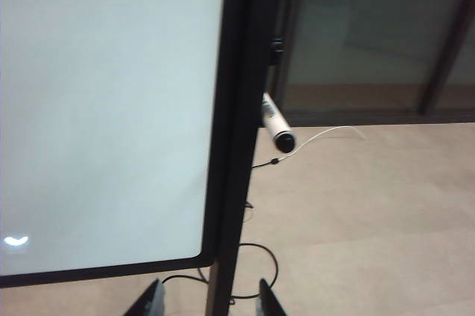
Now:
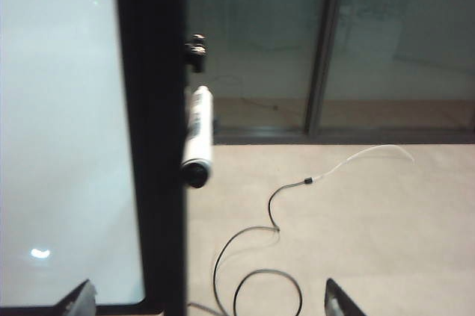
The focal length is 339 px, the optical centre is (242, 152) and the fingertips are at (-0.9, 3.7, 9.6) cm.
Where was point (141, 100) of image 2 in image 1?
[232, 89]
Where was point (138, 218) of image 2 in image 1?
[207, 185]
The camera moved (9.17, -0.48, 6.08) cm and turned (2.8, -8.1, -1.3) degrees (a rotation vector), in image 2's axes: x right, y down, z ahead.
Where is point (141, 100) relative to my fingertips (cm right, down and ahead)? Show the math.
Match in image 1: (232, 89)
Lens distortion: small
With the camera's turn undone = (232, 89) rotated by (-2.8, 8.1, 1.3) degrees = (281, 106)
Parallax in x = 281 - 141 = 140 px
Pixels from centre = 281 - 242 = 39 px
Depth = (focal length * move right - pixels from centre * move ahead) / parallax = (339 * 9.17 - 39 * 6.08) / 140 = (3108.63 - 237.12) / 140 = 2871.51 / 140 = 20.5 cm
Right of the camera = (x - centre x) * depth / focal length = (141 - 242) * 20.5 / 339 = -6.1 cm
Down from the camera = (y - centre y) * depth / focal length = (100 - 152) * 20.5 / 339 = -3.1 cm
From the fingertips = (right, down, depth) - fingertips = (-6.1, -3.1, 20.5) - (-0.9, 3.7, 9.6) = (-5.2, -6.8, 10.9) cm
Between the fingers? no
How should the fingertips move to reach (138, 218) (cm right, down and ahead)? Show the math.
Match in image 1: (207, 185)
Lens distortion: small
With the camera's turn undone = (207, 185) rotated by (-2.8, 8.1, 1.3) degrees = (254, 201)
Parallax in x = 254 - 138 = 116 px
Pixels from centre = 254 - 242 = 12 px
Depth = (focal length * move right - pixels from centre * move ahead) / parallax = (339 * 9.17 - 12 * 6.08) / 116 = (3108.63 - 72.96) / 116 = 3035.67 / 116 = 26.2 cm
Right of the camera = (x - centre x) * depth / focal length = (138 - 242) * 26.2 / 339 = -8.0 cm
Down from the camera = (y - centre y) * depth / focal length = (218 - 152) * 26.2 / 339 = 5.1 cm
From the fingertips = (right, down, depth) - fingertips = (-8.0, 5.1, 26.2) - (-0.9, 3.7, 9.6) = (-7.1, 1.4, 16.6) cm
Between the fingers? no
